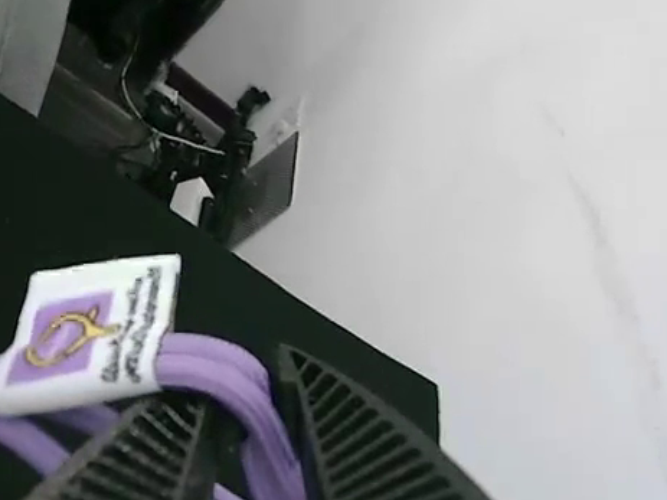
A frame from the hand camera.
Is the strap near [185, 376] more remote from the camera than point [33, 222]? no
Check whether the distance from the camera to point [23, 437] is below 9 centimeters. no
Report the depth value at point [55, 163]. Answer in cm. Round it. 49
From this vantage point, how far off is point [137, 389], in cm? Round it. 11
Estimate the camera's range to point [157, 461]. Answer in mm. 94
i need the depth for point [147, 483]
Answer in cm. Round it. 9
